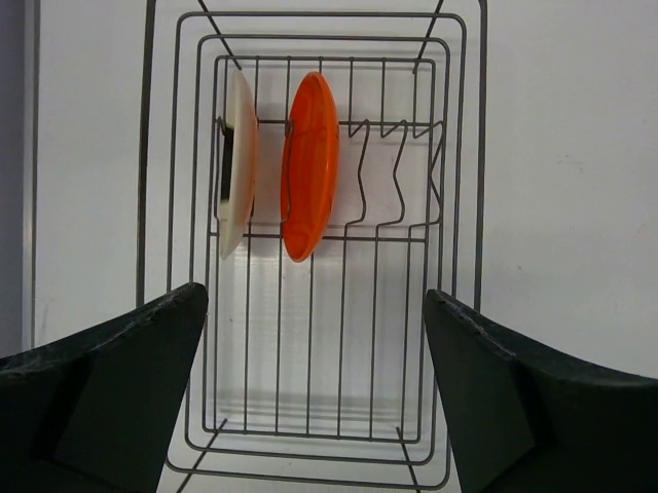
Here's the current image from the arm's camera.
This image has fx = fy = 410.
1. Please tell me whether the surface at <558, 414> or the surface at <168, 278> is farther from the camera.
The surface at <168, 278>, it's more distant.
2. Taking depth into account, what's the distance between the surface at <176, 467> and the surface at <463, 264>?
It's about 35.2cm.
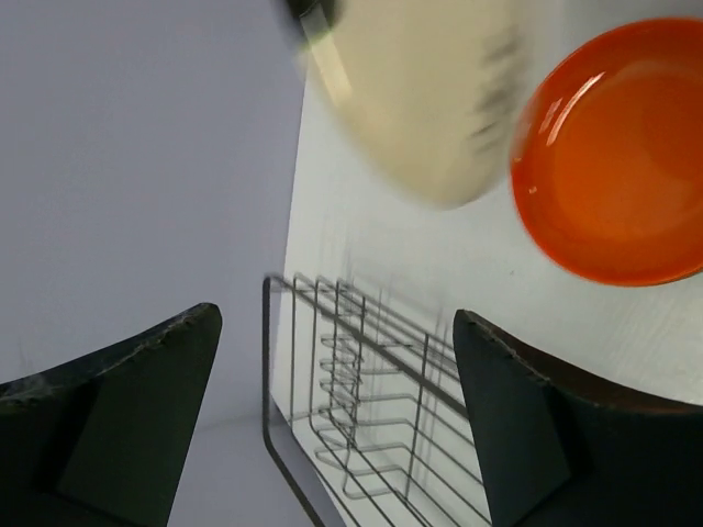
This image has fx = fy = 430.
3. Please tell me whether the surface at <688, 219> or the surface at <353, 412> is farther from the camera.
The surface at <353, 412>, it's more distant.
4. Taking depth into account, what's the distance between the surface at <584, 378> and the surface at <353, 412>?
It's about 54.3cm.
